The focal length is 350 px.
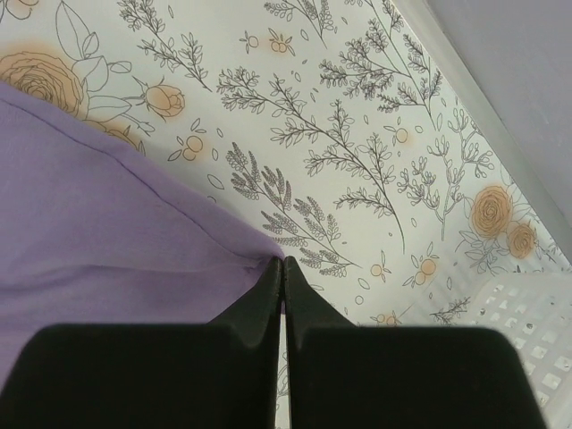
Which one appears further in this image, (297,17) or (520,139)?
(520,139)

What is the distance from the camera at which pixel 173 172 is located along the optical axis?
187 millimetres

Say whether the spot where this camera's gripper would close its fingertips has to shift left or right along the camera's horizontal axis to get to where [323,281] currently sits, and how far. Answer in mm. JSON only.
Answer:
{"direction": "right", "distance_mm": 25}

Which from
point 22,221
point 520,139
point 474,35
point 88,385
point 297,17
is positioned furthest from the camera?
point 520,139

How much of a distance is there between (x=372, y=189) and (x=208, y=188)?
0.103 meters

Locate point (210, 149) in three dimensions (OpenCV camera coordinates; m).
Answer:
(-0.041, -0.037, 0.191)

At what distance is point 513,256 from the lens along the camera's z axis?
271 mm

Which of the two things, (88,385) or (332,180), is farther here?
(332,180)

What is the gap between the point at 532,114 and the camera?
0.807 ft

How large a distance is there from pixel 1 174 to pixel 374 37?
0.697 ft

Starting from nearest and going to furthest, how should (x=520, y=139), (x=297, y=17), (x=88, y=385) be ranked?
1. (x=88, y=385)
2. (x=297, y=17)
3. (x=520, y=139)

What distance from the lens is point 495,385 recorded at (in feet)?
0.099

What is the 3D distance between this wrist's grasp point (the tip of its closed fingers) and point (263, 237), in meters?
0.055

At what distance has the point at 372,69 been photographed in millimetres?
214

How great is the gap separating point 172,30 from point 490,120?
22.1cm

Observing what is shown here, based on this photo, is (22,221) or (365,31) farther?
(365,31)

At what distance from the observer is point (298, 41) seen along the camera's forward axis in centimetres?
19.8

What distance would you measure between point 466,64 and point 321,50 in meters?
0.113

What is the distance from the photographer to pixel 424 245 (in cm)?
24.3

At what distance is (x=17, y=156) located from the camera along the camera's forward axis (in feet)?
0.533

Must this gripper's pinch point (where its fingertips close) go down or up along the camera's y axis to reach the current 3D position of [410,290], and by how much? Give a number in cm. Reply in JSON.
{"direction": "down", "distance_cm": 3.1}

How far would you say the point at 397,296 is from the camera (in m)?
0.242

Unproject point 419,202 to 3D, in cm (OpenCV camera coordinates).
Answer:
(9.0, -1.1, 23.7)

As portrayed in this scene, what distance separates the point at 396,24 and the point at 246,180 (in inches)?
5.28

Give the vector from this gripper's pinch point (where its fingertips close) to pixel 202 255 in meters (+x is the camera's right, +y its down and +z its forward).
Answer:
(-0.046, 0.001, 0.047)

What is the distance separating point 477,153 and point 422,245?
0.252ft

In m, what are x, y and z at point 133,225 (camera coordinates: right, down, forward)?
(-0.080, 0.004, 0.183)
